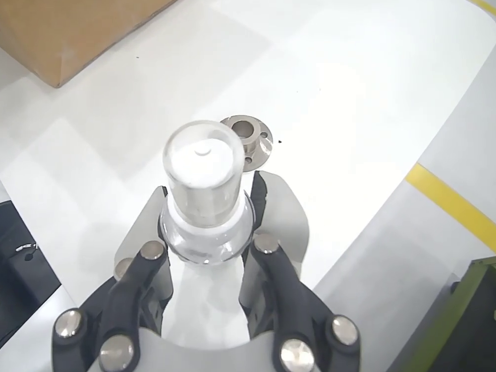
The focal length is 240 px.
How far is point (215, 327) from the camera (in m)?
0.16
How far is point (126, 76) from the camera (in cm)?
25.8
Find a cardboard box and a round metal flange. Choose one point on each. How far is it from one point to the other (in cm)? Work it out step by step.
Cardboard box: at (54, 2), depth ≈ 20.5 cm
Round metal flange: at (254, 135), depth ≈ 19.3 cm
Difference in the image plane ≈ 22.0 cm
Depth difference = 20.5 − 19.3 = 1.2 cm
Distance = √(difference in the image plane² + depth difference²) = √(22.0² + 1.2²) = 22.0 cm
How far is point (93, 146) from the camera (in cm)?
22.6
